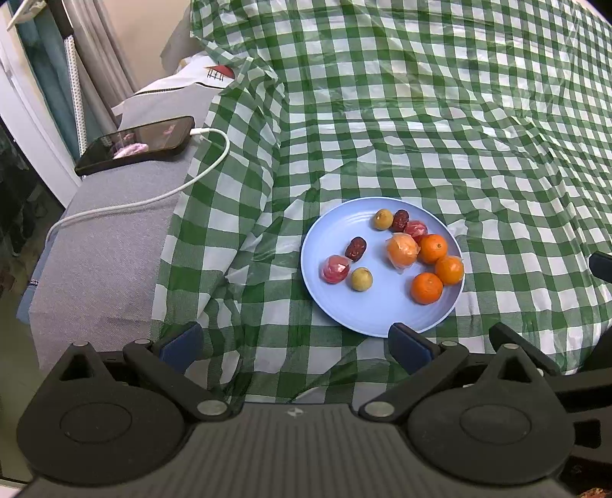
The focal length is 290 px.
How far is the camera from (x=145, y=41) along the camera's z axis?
0.637 meters

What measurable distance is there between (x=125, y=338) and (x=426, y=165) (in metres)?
0.487

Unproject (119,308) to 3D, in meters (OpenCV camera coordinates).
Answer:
(-0.138, 0.042, 0.189)

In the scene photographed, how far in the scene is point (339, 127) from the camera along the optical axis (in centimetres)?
52.8

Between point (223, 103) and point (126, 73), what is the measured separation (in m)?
0.669

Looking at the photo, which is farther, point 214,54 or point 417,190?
point 214,54

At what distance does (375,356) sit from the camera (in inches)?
10.74

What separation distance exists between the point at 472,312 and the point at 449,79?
0.523 metres

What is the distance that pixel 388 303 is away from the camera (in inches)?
12.17

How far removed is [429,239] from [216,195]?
10.17 inches

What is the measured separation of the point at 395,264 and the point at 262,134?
0.300 m

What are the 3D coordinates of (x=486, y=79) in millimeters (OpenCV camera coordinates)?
(465, -431, 480)

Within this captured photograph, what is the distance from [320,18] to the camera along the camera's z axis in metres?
0.456

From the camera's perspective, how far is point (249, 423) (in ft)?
0.176

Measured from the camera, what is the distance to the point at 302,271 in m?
0.319

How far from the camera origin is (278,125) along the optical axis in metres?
0.525

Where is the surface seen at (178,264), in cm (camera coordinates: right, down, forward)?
(-10.4, 0.9, 23.4)

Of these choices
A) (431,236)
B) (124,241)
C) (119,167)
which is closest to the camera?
(124,241)

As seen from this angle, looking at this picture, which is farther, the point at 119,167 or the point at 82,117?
the point at 82,117

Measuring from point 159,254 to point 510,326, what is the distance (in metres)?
0.385

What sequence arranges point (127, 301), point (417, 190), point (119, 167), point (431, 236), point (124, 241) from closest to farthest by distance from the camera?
point (127, 301)
point (124, 241)
point (119, 167)
point (431, 236)
point (417, 190)

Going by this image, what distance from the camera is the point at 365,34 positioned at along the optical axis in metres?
0.468

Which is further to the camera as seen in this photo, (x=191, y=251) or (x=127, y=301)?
(x=191, y=251)
